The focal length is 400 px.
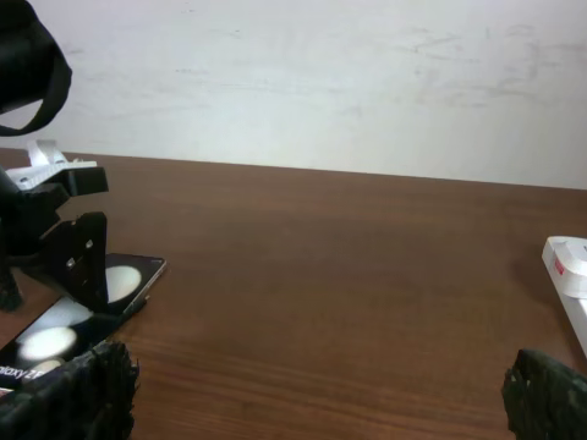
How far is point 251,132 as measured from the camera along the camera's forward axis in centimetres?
64.6

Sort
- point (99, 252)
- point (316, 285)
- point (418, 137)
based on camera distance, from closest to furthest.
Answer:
point (99, 252)
point (316, 285)
point (418, 137)

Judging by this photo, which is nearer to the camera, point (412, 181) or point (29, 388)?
point (29, 388)

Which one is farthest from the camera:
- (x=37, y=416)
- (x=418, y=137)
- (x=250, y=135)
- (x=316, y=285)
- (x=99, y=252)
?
(x=250, y=135)

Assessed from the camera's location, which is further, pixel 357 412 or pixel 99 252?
pixel 99 252

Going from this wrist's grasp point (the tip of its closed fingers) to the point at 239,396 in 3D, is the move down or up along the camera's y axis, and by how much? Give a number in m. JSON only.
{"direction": "down", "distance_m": 0.091}

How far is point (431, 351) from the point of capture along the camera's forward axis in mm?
310

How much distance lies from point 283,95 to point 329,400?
17.91 inches

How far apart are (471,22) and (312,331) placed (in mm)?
438

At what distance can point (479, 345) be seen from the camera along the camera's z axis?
312mm

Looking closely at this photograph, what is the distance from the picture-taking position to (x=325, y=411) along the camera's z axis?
271 millimetres

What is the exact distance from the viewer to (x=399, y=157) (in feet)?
1.969

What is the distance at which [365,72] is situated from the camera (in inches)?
21.92

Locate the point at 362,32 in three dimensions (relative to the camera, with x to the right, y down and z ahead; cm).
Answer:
(9.5, -25.6, 53.3)

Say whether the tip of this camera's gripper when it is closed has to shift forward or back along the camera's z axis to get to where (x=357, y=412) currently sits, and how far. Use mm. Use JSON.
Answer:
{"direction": "forward", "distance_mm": 173}

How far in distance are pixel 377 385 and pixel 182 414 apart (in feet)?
0.449

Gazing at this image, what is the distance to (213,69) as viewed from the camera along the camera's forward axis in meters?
0.613

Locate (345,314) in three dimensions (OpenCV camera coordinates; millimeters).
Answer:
(47, 85, 353)

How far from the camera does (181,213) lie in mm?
535

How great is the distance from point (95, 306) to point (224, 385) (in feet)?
0.414

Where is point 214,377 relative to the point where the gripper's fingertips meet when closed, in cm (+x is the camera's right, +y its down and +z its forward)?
(-6.6, 8.3, 20.7)

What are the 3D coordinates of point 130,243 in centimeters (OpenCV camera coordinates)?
(-18.8, 2.8, 47.6)

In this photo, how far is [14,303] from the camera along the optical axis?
369mm

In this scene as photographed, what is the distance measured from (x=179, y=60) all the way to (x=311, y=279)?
1.388 ft

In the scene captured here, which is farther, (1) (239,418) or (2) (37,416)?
(1) (239,418)

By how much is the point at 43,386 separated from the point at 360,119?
1.859 feet

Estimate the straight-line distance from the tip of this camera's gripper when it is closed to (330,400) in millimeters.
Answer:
206
